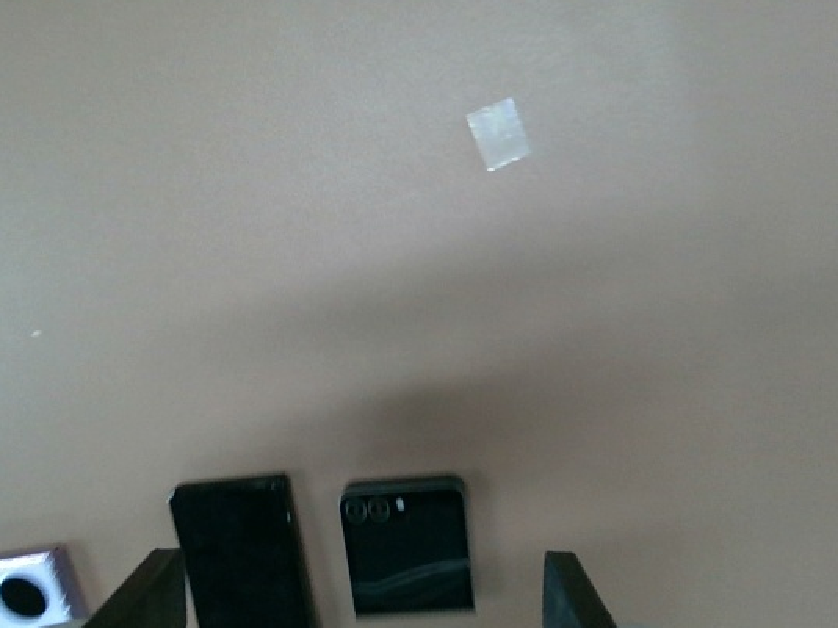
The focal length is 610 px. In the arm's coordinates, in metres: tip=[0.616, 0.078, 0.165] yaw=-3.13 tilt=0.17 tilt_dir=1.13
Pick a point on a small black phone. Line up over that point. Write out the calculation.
Small black phone: at (404, 525)
Where the gripper would land: (408, 371)
Offset right in the picture: about -0.003 m
Offset up in the picture: about -0.086 m
Picture right, in the arm's axes = (cos(yaw), sin(yaw)) = (cos(-3.13), sin(-3.13)) = (-1.000, -0.012)
Picture up, in the arm's axes = (-sin(yaw), cos(yaw)) = (0.012, -1.000)
Move = offset right * picture right + offset up * picture up = -0.003 * (-1.000, -0.012) + (-0.086) * (0.012, -1.000) = (0.002, 0.086) m
New position = tip + move = (0.616, 0.078) + (0.002, 0.086) = (0.618, 0.164) m
Distance to move = sqrt(0.002^2 + 0.086^2) = 0.086 m
Lined up already (within 0.02 m)? 0.086 >= 0.02, so no
